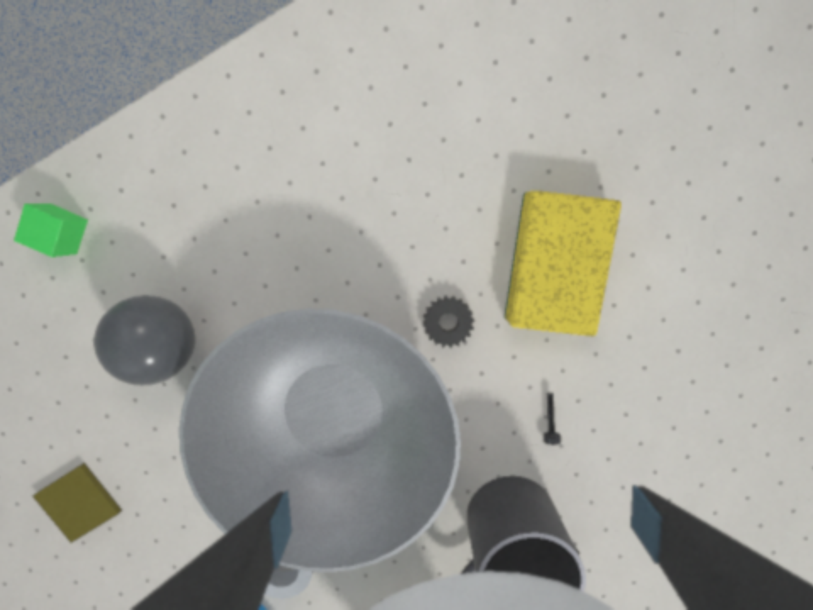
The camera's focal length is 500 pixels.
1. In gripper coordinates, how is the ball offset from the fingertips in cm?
left: 19.8 cm / up: 0.5 cm / forward: 17.8 cm
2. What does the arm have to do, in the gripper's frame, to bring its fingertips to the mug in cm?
right: 6.1 cm / down: 12.8 cm / forward: 18.3 cm
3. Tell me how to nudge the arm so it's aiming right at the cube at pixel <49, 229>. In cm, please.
left: 27.8 cm / up: 7.8 cm
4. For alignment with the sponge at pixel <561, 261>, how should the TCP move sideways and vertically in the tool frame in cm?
right: 9.0 cm / up: 5.5 cm
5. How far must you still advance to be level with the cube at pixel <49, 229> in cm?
approx. 21.1 cm
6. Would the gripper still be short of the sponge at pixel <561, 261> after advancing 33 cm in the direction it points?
no
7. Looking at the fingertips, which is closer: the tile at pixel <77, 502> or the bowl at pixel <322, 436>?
the bowl
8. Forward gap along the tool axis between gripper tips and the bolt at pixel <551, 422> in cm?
approx. 23.3 cm
